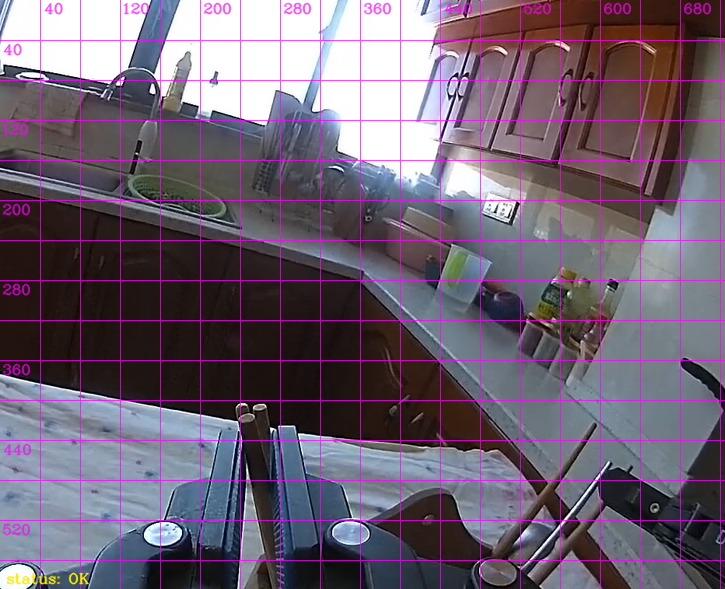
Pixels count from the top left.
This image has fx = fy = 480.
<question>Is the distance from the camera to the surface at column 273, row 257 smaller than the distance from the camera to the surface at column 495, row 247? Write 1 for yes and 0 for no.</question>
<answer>1</answer>
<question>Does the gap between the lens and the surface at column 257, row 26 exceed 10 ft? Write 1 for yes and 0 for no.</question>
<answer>0</answer>
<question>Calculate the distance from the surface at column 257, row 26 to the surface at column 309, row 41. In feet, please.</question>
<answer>0.7 ft.</answer>
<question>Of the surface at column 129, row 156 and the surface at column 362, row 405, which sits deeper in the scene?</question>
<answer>The surface at column 129, row 156.</answer>
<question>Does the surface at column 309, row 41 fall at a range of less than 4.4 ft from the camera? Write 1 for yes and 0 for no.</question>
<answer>0</answer>
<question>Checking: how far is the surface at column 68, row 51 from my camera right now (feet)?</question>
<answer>4.7 ft.</answer>
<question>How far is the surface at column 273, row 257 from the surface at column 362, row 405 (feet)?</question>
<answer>1.5 ft.</answer>
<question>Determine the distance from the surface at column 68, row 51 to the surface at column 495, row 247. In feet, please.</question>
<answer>5.8 ft.</answer>
